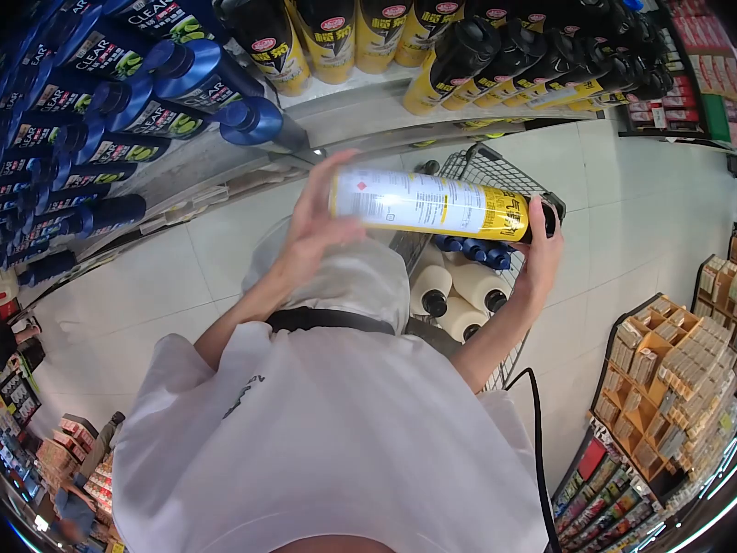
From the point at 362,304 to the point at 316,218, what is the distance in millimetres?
158

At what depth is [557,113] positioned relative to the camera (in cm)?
46.9

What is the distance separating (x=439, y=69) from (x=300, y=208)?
0.248 metres

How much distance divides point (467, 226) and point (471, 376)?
0.235m

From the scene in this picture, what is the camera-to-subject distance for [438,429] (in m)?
0.230

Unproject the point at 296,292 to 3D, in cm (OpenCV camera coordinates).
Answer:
(-10.5, 2.2, 40.1)

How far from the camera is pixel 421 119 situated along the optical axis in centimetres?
47.9

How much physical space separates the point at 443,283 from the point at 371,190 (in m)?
0.517

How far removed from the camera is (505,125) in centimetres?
80.0

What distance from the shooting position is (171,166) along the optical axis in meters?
0.459

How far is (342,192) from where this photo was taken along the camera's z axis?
266 millimetres

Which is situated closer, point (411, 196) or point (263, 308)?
point (411, 196)

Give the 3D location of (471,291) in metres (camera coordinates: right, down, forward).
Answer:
(0.287, 0.040, 0.752)

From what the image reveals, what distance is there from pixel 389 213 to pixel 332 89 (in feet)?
0.974

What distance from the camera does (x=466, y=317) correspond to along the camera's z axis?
29.85 inches

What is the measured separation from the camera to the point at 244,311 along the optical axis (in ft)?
1.076

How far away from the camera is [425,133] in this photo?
83.7 cm

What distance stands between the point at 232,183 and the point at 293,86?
1.862 ft

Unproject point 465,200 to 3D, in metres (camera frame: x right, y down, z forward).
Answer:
(0.103, -0.081, 0.283)
